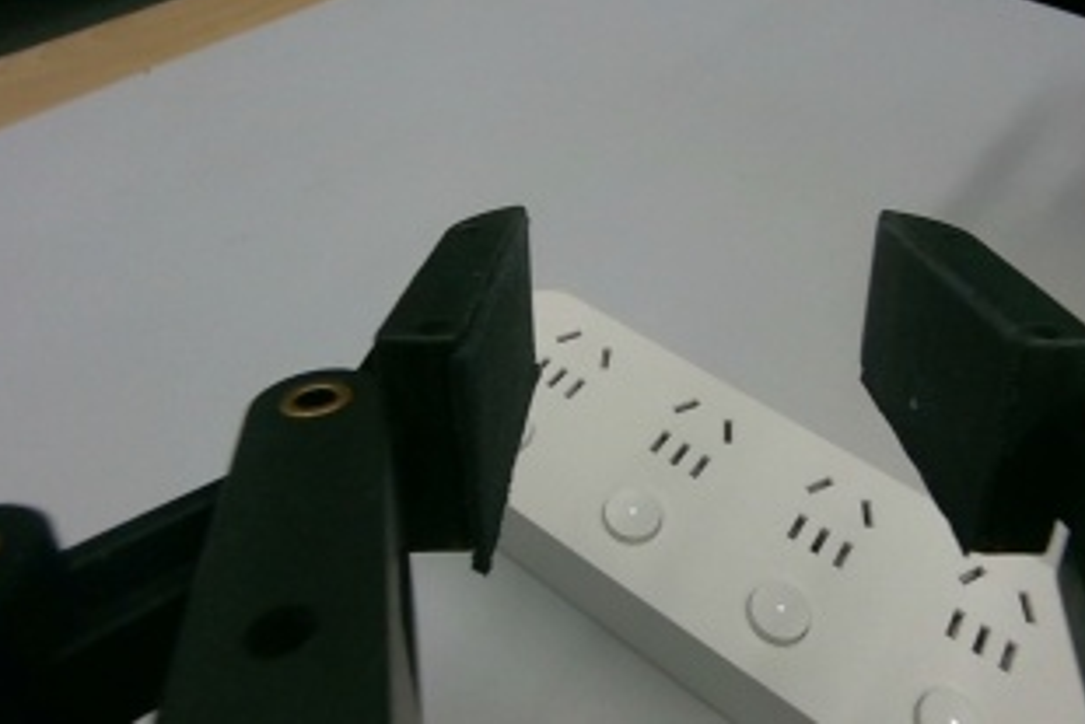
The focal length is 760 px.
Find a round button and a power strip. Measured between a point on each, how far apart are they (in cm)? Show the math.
Round button: at (778, 610), depth ~ 17.8 cm
Power strip: at (754, 557), depth ~ 18.8 cm
Offset across the image ~ 1.0 cm
Depth offset = 18.8 - 17.8 = 1.0 cm
Distance = sqrt(offset across the image**2 + depth offset**2) = sqrt(1.0**2 + 1.0**2) = 1.4 cm
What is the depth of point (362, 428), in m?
0.071
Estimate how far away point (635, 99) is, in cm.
37.9
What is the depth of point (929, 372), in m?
0.096
